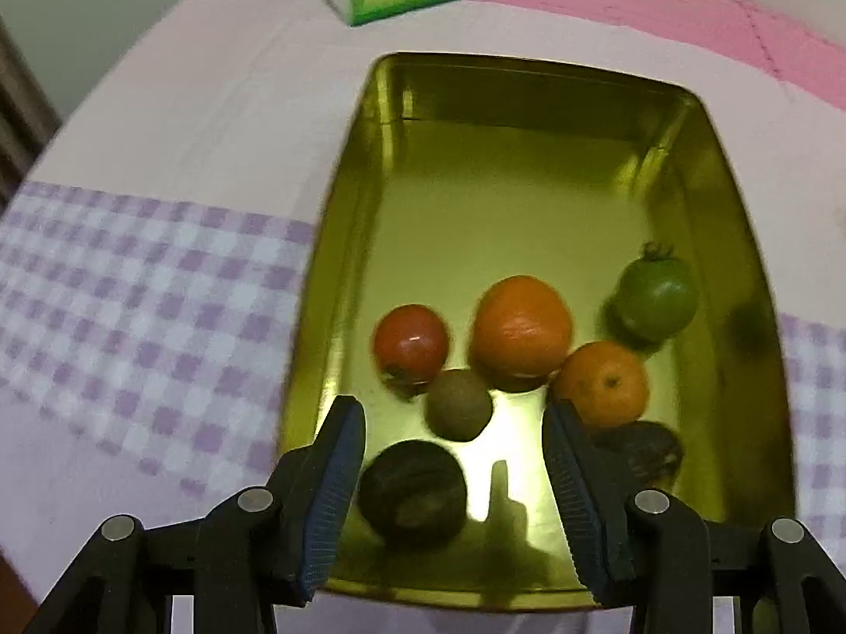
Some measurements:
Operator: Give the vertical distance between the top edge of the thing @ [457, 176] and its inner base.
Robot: around 4 centimeters
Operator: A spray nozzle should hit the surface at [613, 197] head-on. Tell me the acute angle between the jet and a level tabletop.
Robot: around 89 deg
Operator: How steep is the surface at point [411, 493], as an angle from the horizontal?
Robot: around 21 deg
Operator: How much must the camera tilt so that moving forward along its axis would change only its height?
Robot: around 25 deg
